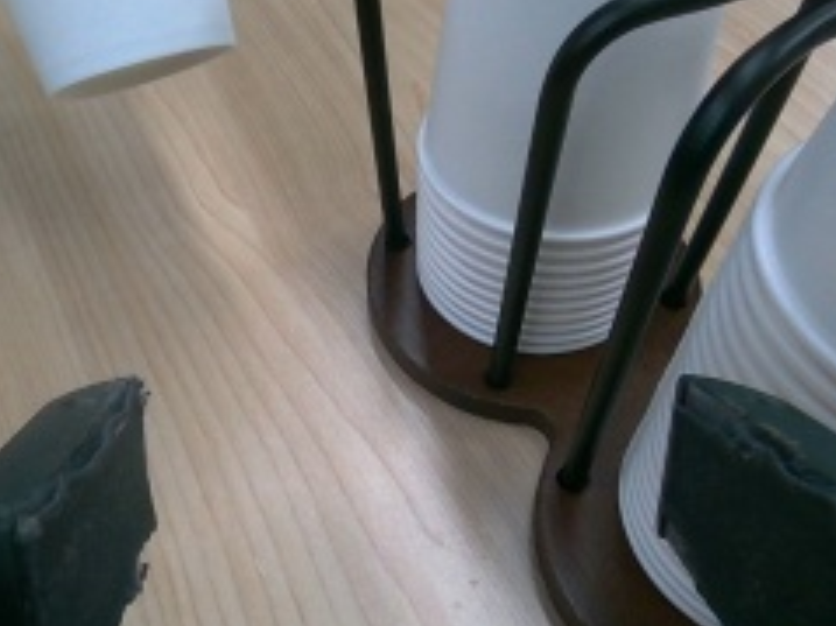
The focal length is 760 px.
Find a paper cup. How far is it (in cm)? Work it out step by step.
Position in the image: (120, 26)
Opposite edges: (19, 31), (232, 31)
Apparent size = 232 - 19 = 213 px
Real size ~ 5.4 cm
Distance from the camera = focal length * real size / apparent size = 760 * 5.4 / 213 = 19.3 cm
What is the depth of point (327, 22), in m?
0.364
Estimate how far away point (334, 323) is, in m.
0.259
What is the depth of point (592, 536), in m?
0.199
